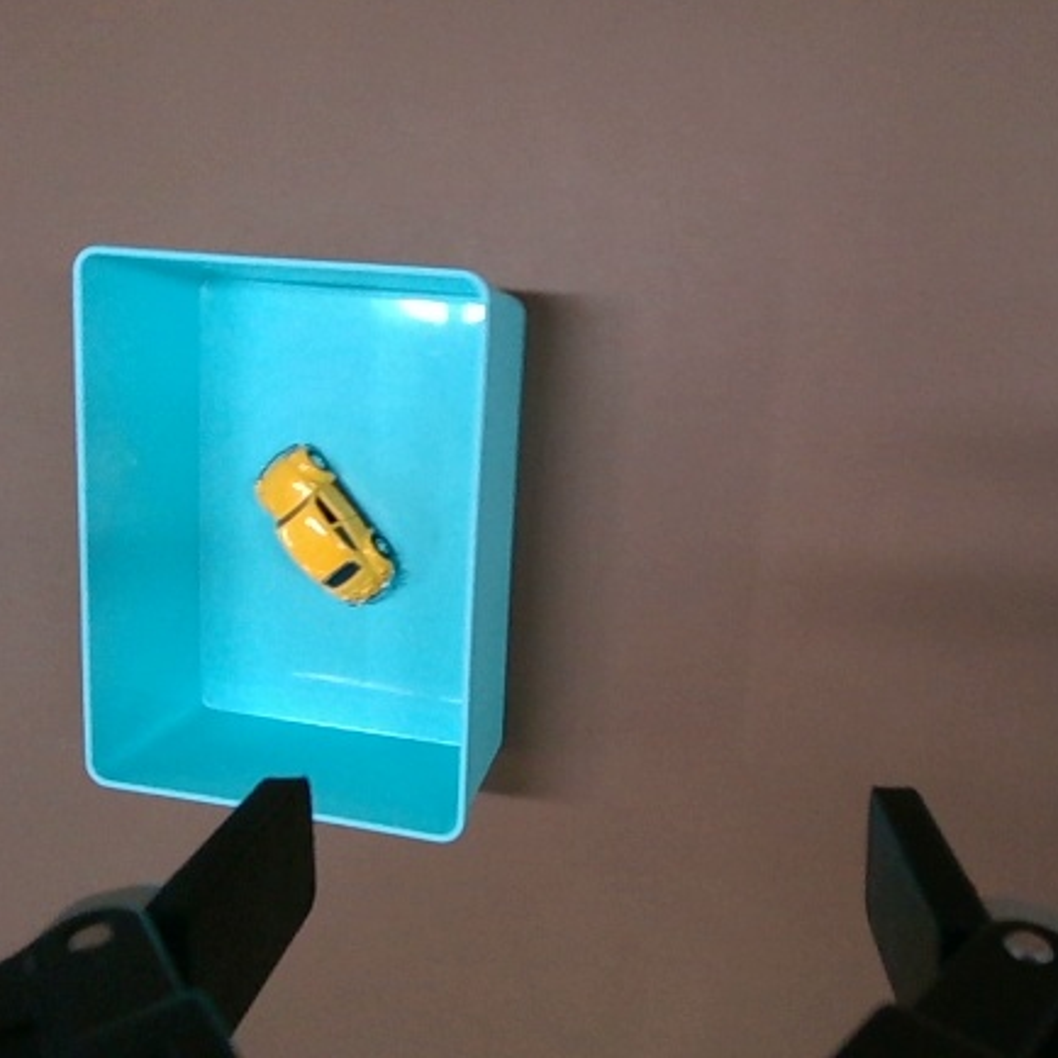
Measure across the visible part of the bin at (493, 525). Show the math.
Real size ≈ 25.2 cm
Edges: (78, 534), (512, 558)
Size in pixels = √((512 - 78)² + (558 - 534)²) = 435 px
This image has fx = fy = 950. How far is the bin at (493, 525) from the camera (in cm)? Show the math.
Depth = focal length · real size / size in pixels = 950 · 25.2 / 435 = 55.0 cm
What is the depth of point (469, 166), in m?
0.58
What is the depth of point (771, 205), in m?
0.56
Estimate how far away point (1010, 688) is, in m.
0.58
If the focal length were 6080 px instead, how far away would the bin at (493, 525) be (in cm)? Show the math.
Depth = focal length · real size / size in pixels = 6080 · 25.2 / 435 = 352.2 cm
